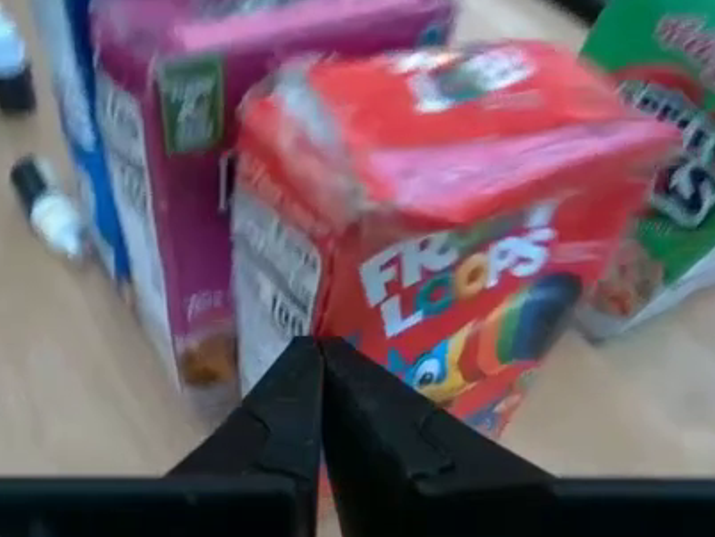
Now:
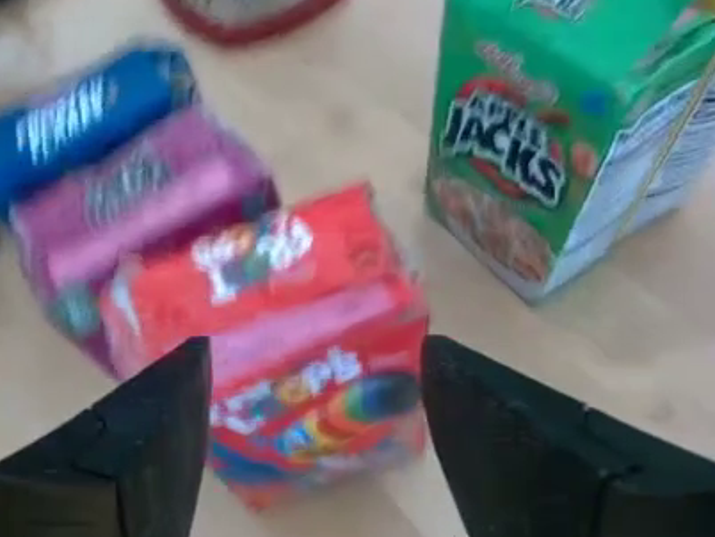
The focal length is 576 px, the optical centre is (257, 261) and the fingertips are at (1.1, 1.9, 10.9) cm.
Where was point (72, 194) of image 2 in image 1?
out of view
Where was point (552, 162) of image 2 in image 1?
[710, 173]
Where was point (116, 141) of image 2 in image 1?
out of view
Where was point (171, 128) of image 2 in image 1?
out of view
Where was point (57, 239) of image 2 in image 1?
[180, 14]
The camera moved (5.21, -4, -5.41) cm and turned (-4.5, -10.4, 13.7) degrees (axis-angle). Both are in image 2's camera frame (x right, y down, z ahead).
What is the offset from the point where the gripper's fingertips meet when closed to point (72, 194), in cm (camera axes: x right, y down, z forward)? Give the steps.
In image 1: out of view, so can't triangulate
Depth ≈ 17.2 cm
Right of the camera = (x − centre x) × depth ÷ focal length = (72 − 257) × 17.2 ÷ 576 = -5.5 cm
Down from the camera = (y − centre y) × depth ÷ focal length = (194 − 261) × 17.2 ÷ 576 = -2.0 cm
From the fingertips = (right, down, depth) − fingertips = (-5.5, -2.0, 17.2) − (1.1, 1.9, 10.9) = (-6.6, -3.9, 6.3) cm
Is that point where the fingertips would close? no
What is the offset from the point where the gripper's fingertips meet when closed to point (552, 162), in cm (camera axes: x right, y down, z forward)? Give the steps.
In image 1: (710, 173)
Lens distortion: small
With the camera's turn undone = (710, 173) rotated by (4.5, 10.4, -13.7) degrees = (874, -37)
Disparity in x = 874 − 552 = 322 px
Pixels from centre = 874 − 257 = 617 px
Depth = (focal length × move right − pixels from centre × move ahead) ÷ disparity = (576 × 5.21 − 617 × (-5.41)) ÷ 322 = (3000.96 − (-3337.97)) ÷ 322 = 6338.93 ÷ 322 = 19.7 cm
Right of the camera = (x − centre x) × depth ÷ focal length = (552 − 257) × 19.7 ÷ 576 = 10.1 cm
Down from the camera = (y − centre y) × depth ÷ focal length = (162 − 261) × 19.7 ÷ 576 = -3.4 cm
From the fingertips = (right, down, depth) − fingertips = (10.1, -3.4, 19.7) − (1.1, 1.9, 10.9) = (9.0, -5.3, 8.8) cm
Is that point where the fingertips would close? no
